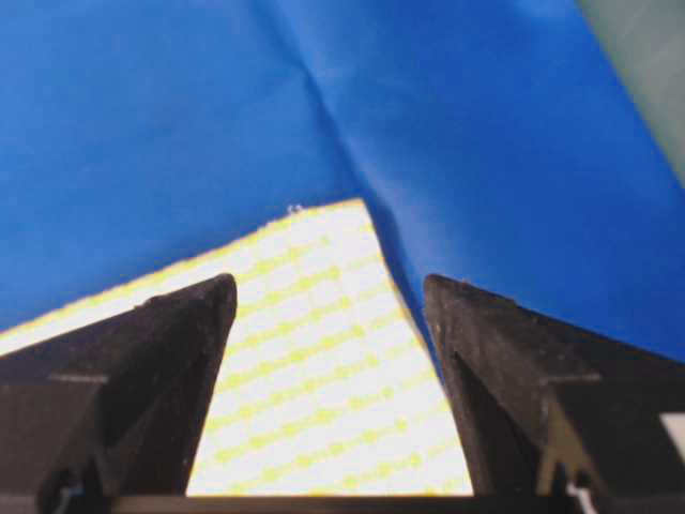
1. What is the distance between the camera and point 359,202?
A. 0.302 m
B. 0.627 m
A
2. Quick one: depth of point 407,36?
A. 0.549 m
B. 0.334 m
B
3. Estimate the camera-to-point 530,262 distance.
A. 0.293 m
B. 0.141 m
A
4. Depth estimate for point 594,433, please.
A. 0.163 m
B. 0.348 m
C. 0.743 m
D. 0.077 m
D
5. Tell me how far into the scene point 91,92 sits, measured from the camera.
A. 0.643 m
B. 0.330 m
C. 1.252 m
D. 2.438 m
B
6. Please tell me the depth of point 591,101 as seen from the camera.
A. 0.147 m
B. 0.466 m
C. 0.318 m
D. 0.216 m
C
